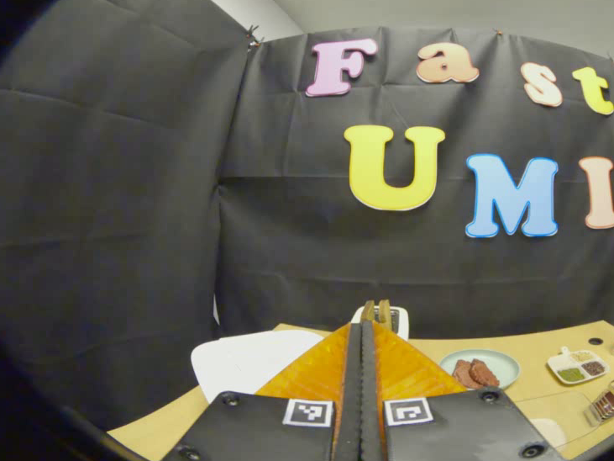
Query: Please tell me the depth of the pale green plate near (503, 367) as seen from the camera.
Result: 47.3 cm.
Query: Give me the depth of the spot at pixel (443, 23).
Result: 164.8 cm.
Query: From the pale green plate near (503, 367), how far is the spot at pixel (216, 121)?
Result: 142.1 cm.
Query: Could you work out the distance between the spot at pixel (443, 23) and the spot at pixel (456, 193)?
Result: 252.7 cm.
Query: Can you estimate how far the spot at pixel (366, 225) is from the spot at pixel (239, 257)?
Result: 52.1 cm.
Query: Which is nearer in depth, the spot at pixel (239, 257) or the spot at pixel (456, 193)?
Result: The spot at pixel (456, 193).
Query: Taking depth into account, what's the distance between the spot at pixel (335, 357) and the spot at pixel (175, 187)?
Result: 97.4 cm.
Query: How far off is the spot at pixel (216, 121) from whoever took this picture?
Result: 103.8 cm.
